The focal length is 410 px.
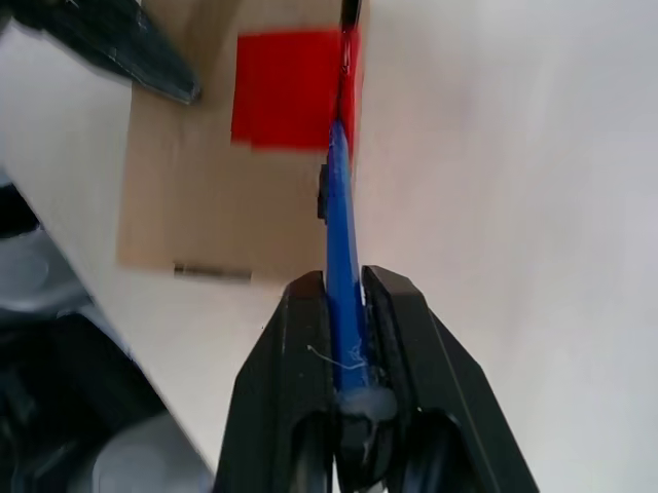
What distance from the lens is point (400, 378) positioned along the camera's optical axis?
0.061 metres

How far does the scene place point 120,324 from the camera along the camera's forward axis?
231 mm

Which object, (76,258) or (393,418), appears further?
(76,258)

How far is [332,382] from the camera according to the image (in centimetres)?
6.1

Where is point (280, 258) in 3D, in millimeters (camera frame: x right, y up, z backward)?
(-15, -5, -146)

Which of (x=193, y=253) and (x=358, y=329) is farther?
(x=193, y=253)

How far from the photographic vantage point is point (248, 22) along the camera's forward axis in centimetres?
14.8

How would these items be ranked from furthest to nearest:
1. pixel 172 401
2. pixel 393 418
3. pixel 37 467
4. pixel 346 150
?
1. pixel 37 467
2. pixel 172 401
3. pixel 346 150
4. pixel 393 418

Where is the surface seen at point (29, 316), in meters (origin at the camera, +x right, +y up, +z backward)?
(-0.291, -0.074, -0.403)

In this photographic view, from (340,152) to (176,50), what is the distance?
80 mm

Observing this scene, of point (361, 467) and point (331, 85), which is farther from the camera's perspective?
point (331, 85)

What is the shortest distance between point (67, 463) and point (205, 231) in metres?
0.324

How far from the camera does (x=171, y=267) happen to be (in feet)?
0.521

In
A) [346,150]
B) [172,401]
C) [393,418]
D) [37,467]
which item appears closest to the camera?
[393,418]

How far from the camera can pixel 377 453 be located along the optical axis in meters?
0.060

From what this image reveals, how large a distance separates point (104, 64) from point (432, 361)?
0.148m

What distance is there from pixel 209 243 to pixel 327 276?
0.086 m

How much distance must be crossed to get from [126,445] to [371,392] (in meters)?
0.379

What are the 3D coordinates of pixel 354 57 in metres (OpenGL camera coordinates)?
(0.011, 0.064, -0.139)

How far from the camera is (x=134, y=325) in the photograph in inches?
9.00

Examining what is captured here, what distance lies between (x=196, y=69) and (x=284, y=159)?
50mm

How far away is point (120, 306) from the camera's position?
23.1cm

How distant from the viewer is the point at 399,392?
2.37 inches
